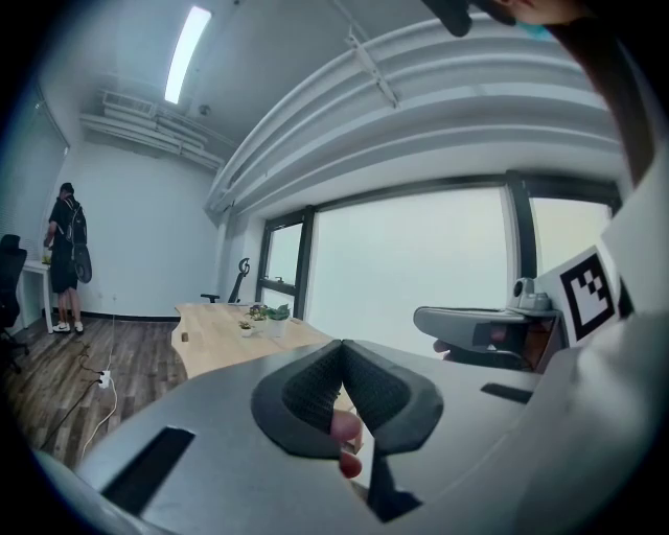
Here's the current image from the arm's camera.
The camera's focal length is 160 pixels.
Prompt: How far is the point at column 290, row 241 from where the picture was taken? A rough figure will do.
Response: Approx. 73 inches

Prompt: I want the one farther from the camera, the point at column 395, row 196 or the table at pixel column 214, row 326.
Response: The point at column 395, row 196

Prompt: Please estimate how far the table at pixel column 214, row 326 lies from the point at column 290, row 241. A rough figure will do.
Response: Approx. 51 inches

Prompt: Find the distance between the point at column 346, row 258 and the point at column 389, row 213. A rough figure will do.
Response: Approx. 20 inches

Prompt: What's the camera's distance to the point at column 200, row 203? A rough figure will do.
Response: Approx. 84 inches

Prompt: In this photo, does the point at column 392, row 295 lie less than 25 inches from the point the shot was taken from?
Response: No

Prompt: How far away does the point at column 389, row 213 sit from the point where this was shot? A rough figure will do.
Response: Approx. 46 inches

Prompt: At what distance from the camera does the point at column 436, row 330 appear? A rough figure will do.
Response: Approx. 5 inches

